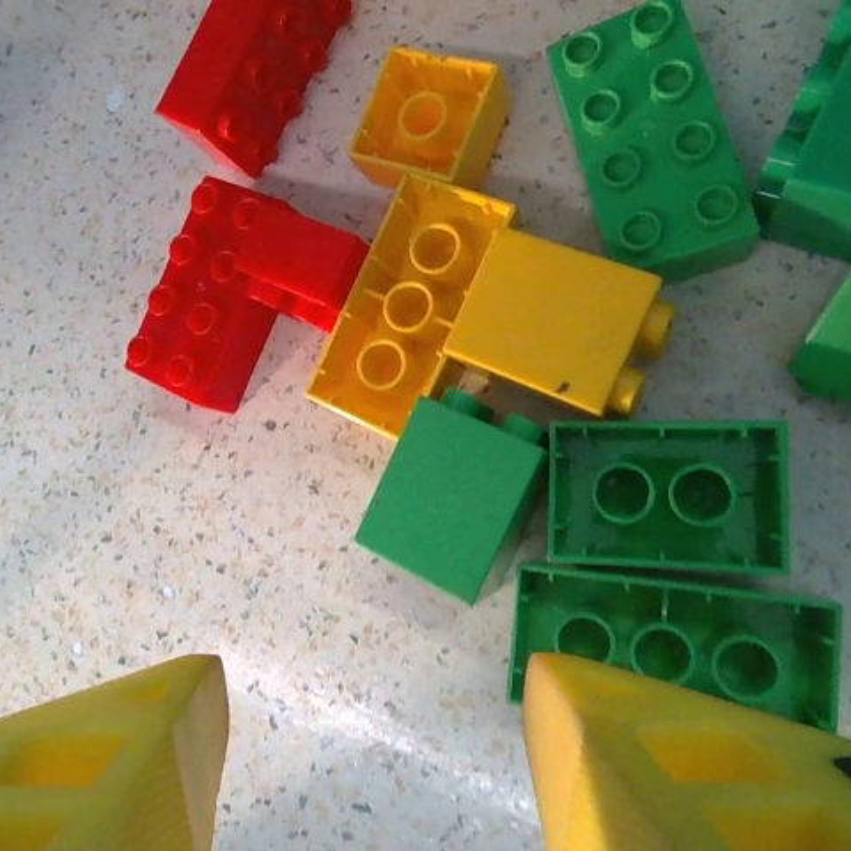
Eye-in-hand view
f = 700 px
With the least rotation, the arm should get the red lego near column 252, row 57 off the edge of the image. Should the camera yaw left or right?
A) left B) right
B) right

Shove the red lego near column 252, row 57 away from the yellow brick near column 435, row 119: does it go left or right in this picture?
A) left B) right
A) left

